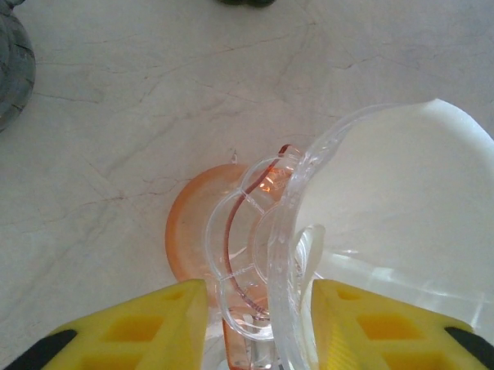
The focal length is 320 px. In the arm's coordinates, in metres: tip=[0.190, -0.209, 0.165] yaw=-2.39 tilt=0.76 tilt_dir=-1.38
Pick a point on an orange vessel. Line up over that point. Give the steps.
Orange vessel: at (184, 232)
Going straight down, the gripper lands at: (161, 258)
Gap right in the picture: about 0.015 m
Gap up in the picture: about 0.017 m
Picture right, in the arm's axes = (cos(yaw), sin(yaw)) = (cos(-2.39), sin(-2.39)) = (-0.731, -0.683)
Picture up, in the arm's axes = (-sin(yaw), cos(yaw)) = (0.683, -0.731)
Move = gap right * picture right + gap up * picture up = 0.015 * (-0.731, -0.683) + 0.017 * (0.683, -0.731) = (0.001, -0.023) m
Target = tip + move = (0.190, -0.209) + (0.001, -0.023) = (0.191, -0.232) m
Distance to move = sqrt(0.001^2 + (-0.023)^2) = 0.023 m
Lined up before moving (within 0.02 m)? 0.023 >= 0.02, so no
